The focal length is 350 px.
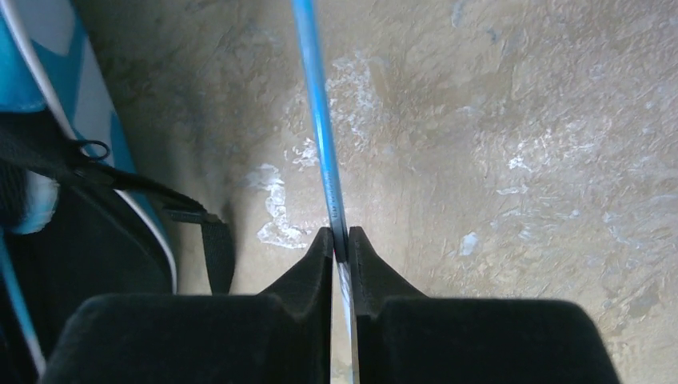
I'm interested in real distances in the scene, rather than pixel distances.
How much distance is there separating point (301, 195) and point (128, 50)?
12.3 centimetres

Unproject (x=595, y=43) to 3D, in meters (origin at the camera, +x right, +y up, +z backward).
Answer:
(0.102, 0.063, -0.141)

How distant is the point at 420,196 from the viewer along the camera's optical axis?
18.7 centimetres

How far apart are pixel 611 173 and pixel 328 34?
14.7 centimetres

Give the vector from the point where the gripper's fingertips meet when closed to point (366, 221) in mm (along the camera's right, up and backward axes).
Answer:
(14, 2, -52)

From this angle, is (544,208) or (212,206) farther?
(212,206)

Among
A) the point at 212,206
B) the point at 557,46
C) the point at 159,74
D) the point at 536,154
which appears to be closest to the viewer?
the point at 557,46

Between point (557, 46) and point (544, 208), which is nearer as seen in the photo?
point (557, 46)

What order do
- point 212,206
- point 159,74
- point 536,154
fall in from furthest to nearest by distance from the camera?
1. point 212,206
2. point 159,74
3. point 536,154

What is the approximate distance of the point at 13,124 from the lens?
138 mm

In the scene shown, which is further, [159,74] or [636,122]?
[159,74]

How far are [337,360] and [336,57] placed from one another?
211 mm

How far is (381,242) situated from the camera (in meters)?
0.205

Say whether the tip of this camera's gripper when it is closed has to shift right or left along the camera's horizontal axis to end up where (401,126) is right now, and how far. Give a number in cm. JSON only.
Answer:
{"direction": "right", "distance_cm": 3.0}

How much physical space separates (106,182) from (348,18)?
0.138 meters

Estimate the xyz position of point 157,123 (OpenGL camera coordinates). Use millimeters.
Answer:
(-111, 44, -204)

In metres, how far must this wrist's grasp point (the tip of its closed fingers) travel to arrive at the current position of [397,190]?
0.053

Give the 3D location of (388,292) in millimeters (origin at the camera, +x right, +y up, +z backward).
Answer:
(10, -22, -79)

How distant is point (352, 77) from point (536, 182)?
0.104 m

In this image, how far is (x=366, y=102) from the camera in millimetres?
172

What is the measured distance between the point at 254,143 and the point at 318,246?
10.0cm

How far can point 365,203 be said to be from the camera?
19.6cm

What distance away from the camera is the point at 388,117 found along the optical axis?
6.79 inches

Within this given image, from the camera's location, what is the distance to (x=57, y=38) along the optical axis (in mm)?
155

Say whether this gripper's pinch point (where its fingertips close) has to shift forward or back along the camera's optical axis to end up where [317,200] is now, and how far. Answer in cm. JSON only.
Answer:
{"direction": "forward", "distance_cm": 5.3}

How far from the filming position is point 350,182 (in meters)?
0.193

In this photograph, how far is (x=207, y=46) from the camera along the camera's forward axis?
0.177 meters
